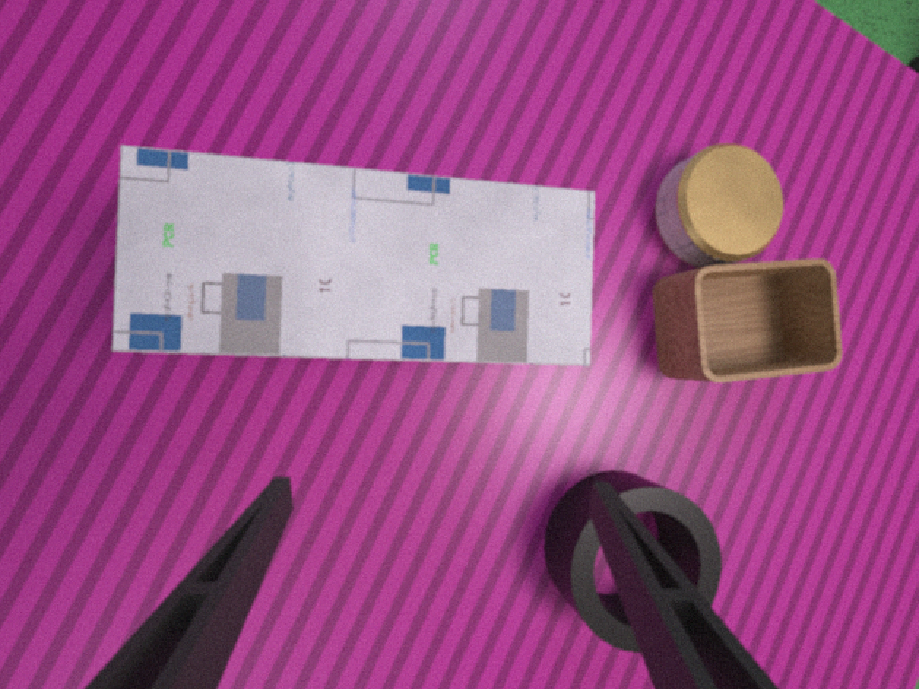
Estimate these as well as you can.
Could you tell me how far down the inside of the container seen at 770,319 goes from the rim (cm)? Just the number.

4.5

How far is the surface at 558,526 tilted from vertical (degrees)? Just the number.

0

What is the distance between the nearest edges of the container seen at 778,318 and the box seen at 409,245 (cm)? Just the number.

11.2

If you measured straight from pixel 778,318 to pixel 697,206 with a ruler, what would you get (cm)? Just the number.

12.3

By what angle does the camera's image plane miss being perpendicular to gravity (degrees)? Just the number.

11

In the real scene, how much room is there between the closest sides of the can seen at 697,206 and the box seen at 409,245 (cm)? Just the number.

11.5

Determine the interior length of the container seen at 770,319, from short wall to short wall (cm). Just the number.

10.2

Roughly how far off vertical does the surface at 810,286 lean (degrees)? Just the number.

0

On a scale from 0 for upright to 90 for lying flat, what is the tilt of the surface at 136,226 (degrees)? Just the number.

90

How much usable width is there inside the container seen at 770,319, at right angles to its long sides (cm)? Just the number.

7.0

